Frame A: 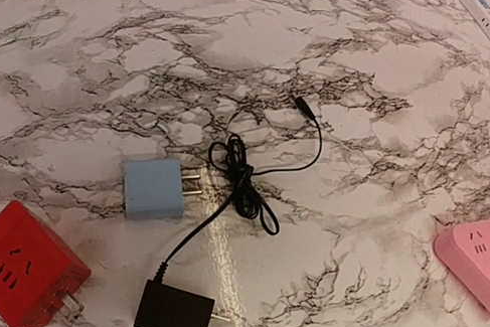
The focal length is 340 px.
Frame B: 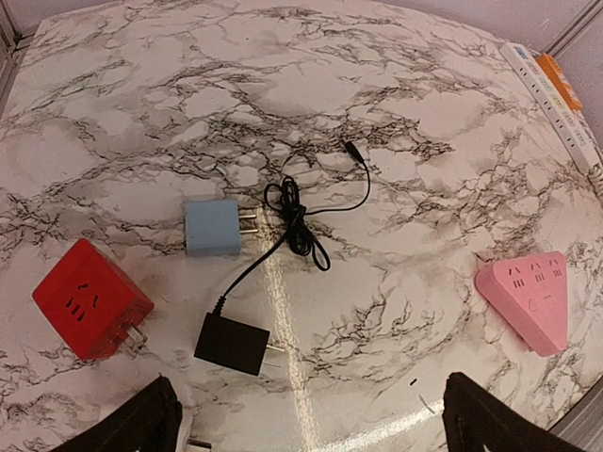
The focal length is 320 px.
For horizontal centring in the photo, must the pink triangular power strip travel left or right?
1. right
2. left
2. left
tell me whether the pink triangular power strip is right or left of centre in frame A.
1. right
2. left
1. right
